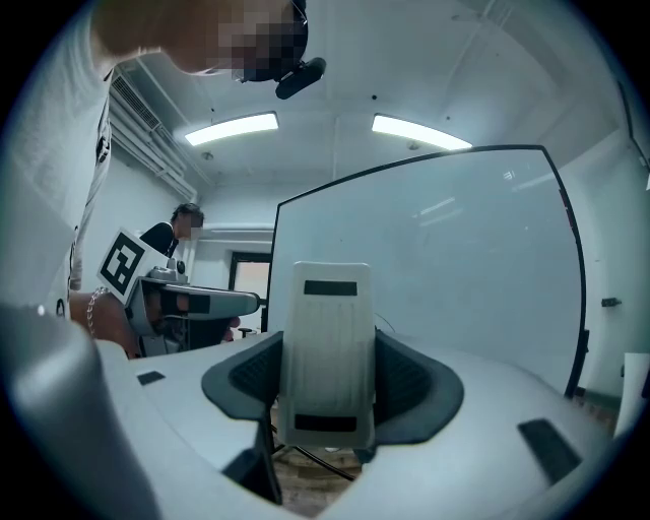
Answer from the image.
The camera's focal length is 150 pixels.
farther from camera (the surface at (382, 136) vs the surface at (300, 393)) - The surface at (382, 136).
the surface at (209, 212) distance from viewpoint - 2.42 meters.
d(the surface at (382, 136), the surface at (209, 212)) - 3.14 meters.
the surface at (319, 250) distance from viewpoint - 0.59 meters.
line length the surface at (203, 249) to the surface at (298, 294) - 3.35 meters.
camera depth of the surface at (298, 294) - 0.09 meters.
depth at the surface at (236, 225) - 2.00 meters.
